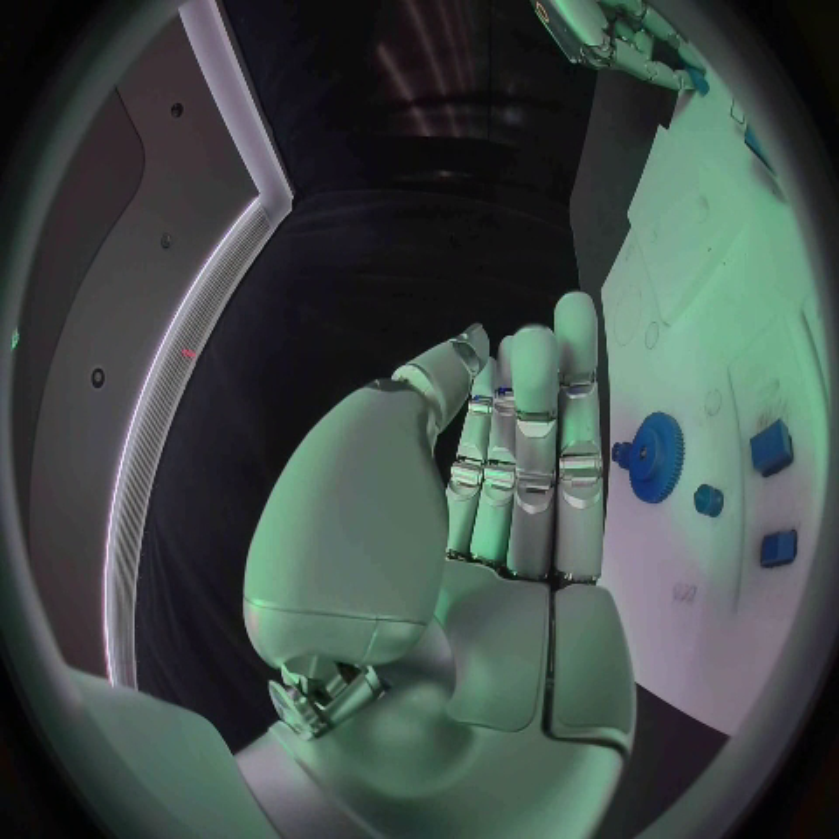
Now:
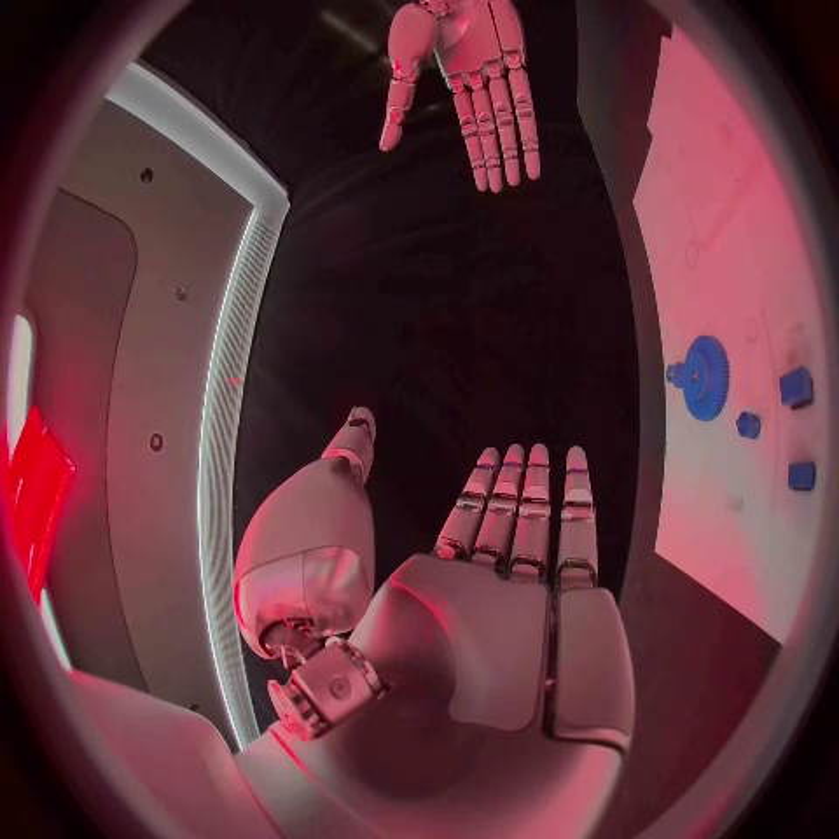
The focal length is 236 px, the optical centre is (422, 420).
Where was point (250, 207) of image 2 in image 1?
[256, 193]
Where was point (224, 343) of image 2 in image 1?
[190, 311]
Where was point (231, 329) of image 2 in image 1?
[201, 301]
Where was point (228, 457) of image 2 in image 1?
[161, 427]
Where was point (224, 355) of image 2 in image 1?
[186, 323]
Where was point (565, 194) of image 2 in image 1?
[542, 286]
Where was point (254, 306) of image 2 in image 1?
[228, 289]
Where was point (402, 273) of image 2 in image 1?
[373, 311]
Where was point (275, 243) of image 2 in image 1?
[267, 239]
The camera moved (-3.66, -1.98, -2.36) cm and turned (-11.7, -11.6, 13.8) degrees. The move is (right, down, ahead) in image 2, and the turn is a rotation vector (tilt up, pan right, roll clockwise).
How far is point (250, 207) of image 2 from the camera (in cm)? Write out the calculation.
Same point in image 1: (256, 193)
Lens distortion: too large to triangulate
Depth by eye: about 106.0 cm
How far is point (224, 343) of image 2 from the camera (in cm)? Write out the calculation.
Same point in image 1: (190, 311)
Lens distortion: too large to triangulate
Depth by eye: about 103.1 cm
